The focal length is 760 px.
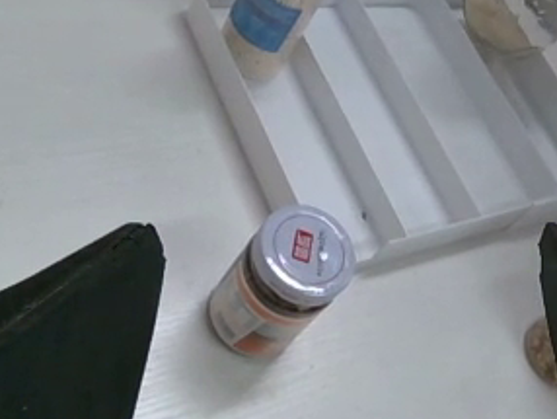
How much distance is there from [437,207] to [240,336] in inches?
9.08

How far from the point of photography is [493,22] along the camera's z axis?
0.71 metres

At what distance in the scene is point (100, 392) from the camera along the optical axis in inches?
4.75

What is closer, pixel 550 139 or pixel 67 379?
pixel 67 379

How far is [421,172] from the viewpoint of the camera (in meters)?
0.65

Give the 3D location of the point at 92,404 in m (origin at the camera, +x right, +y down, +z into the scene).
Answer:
(-0.027, 0.028, 0.117)

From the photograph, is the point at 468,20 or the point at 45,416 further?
the point at 468,20

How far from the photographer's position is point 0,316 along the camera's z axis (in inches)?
3.96

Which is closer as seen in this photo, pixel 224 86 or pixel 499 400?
pixel 499 400

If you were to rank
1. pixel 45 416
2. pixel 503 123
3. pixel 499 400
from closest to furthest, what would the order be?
1. pixel 45 416
2. pixel 499 400
3. pixel 503 123

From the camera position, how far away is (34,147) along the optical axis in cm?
52.5

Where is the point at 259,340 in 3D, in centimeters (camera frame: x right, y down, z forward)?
(-1.0, 7.9, 48.0)

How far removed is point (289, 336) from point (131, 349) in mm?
348

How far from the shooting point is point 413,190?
0.63 metres

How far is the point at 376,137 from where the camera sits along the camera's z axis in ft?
2.12

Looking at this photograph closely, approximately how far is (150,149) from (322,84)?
0.15m

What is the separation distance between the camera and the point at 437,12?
0.74 m

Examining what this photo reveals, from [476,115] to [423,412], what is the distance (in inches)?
12.17

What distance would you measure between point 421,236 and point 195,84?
0.698ft

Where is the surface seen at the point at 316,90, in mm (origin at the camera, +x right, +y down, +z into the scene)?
(32, -99, 632)

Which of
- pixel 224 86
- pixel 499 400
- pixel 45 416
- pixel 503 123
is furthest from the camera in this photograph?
pixel 503 123

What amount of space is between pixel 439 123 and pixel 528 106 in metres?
0.13

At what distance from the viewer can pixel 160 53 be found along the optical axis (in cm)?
60.9
